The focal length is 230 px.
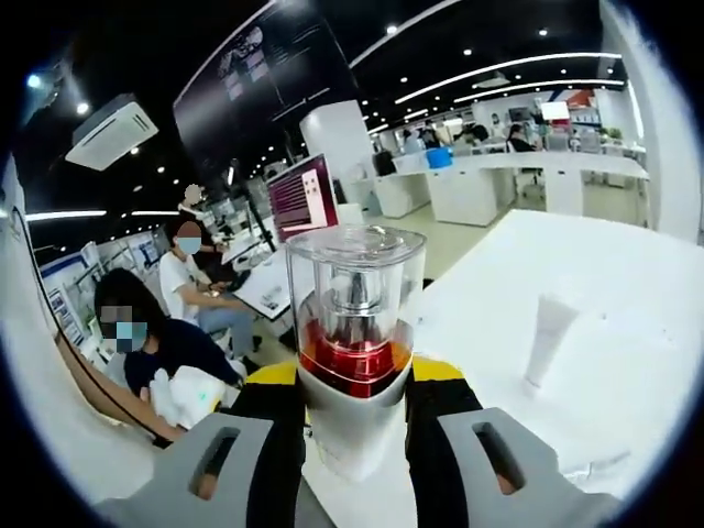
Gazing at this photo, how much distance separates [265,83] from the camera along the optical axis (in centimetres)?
39.0

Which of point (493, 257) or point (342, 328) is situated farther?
point (493, 257)

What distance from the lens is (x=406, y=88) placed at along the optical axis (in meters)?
4.168

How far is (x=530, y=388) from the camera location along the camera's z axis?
25.6 cm

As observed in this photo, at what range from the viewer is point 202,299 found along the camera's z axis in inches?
50.09

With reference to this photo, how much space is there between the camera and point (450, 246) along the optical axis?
242.4cm

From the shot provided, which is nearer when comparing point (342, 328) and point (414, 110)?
point (342, 328)

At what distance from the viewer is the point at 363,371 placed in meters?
0.071

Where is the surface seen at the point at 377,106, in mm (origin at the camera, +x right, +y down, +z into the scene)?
(550, -3607, 4599)

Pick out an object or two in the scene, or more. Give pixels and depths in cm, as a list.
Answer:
- white pump bottle (354, 329): 6.9 cm

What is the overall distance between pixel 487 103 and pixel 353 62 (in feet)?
12.107

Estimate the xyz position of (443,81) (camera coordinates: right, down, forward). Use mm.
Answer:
(2051, -4078, 3891)

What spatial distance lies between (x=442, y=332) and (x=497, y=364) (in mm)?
150

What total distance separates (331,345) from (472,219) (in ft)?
9.861

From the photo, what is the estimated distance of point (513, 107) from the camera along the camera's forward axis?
12.003 ft

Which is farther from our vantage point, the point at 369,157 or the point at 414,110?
the point at 414,110

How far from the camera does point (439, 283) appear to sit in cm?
62.4

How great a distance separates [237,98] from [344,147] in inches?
166.08
